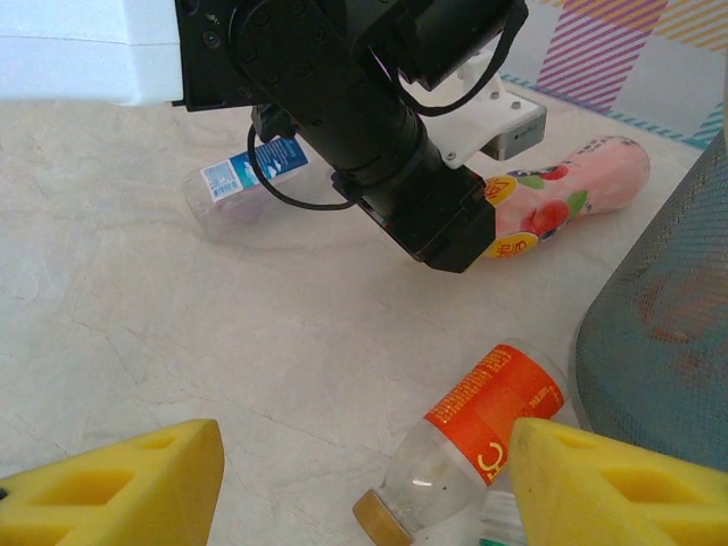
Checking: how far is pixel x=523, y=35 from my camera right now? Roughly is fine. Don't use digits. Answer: Nineteen inches.
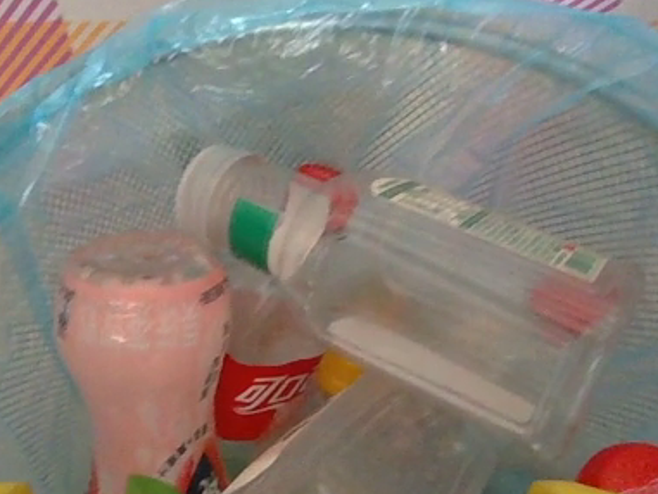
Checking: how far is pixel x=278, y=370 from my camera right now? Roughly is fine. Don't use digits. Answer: Twelve inches.
